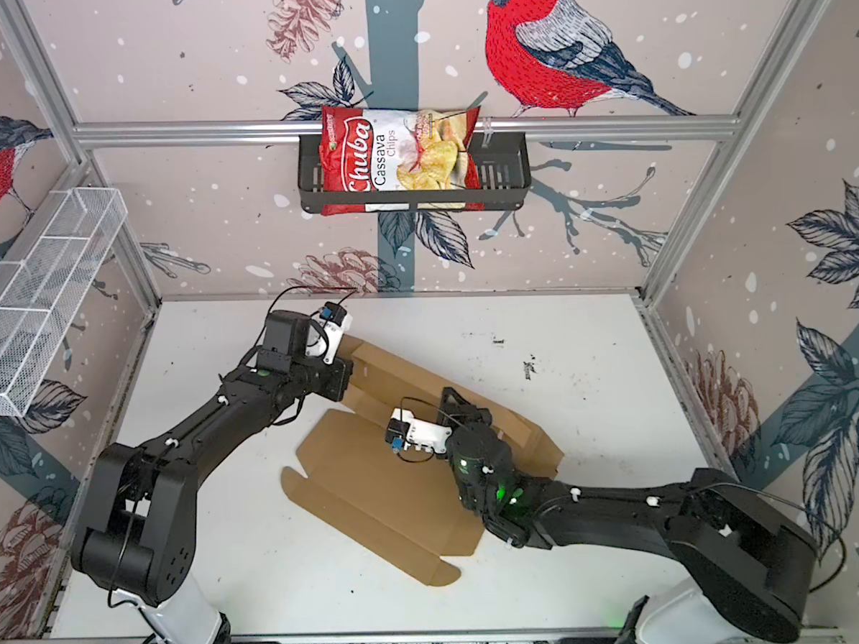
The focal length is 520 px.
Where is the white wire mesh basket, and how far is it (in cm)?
(5, 368), 71.0 cm
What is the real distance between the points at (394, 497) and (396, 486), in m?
0.020
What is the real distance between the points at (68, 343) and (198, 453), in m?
0.603
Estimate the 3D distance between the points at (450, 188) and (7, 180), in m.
0.706
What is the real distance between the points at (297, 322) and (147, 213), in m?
0.568
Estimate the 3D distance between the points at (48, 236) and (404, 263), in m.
0.705
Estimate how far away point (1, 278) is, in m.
0.762
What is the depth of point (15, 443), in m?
0.821
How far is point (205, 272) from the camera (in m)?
1.227
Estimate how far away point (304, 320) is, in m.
0.738
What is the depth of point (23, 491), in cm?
83.1
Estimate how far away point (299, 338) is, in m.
0.735
